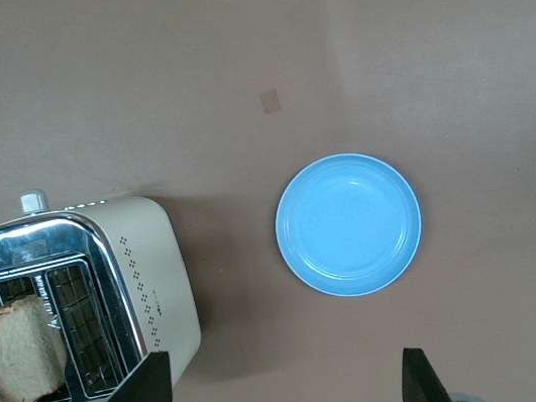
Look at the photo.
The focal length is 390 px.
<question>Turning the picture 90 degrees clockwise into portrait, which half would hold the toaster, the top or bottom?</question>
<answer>top</answer>
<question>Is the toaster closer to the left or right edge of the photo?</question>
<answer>left</answer>
